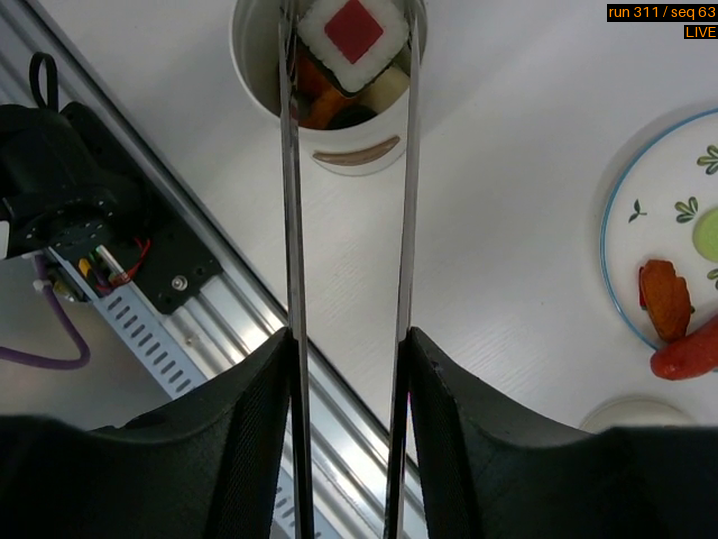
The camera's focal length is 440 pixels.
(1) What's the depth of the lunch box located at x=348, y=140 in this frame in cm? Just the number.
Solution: 23.8
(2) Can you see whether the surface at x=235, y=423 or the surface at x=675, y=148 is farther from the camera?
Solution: surface at x=675, y=148
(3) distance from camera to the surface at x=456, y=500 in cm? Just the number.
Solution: 7.7
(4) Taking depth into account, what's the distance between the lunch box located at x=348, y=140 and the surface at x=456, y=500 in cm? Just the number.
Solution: 19.8
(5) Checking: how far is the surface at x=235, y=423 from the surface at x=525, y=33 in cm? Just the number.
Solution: 38.5
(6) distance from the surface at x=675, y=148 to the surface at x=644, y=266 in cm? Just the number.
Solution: 9.4
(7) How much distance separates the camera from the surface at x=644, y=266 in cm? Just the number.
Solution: 34.9
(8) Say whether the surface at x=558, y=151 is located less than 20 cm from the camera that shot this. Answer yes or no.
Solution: No.
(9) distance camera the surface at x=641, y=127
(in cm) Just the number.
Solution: 34.9
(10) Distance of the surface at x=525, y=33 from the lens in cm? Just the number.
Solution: 35.1
